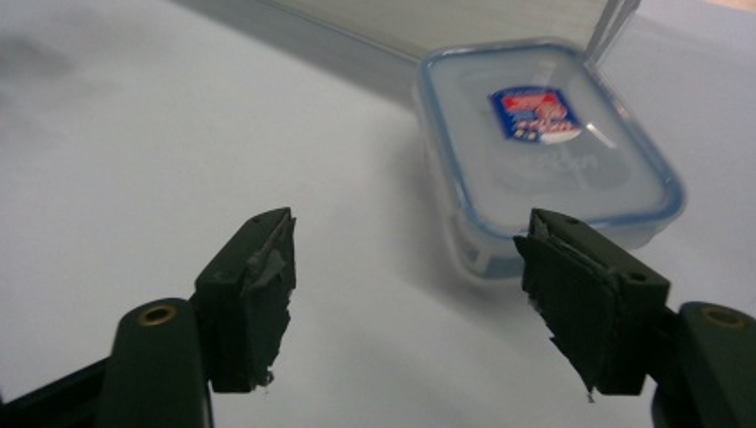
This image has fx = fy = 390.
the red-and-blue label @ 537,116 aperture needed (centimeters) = 3.6
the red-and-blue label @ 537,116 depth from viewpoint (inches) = 7.0
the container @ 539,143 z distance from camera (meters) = 0.169
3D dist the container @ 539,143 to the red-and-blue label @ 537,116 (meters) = 0.017
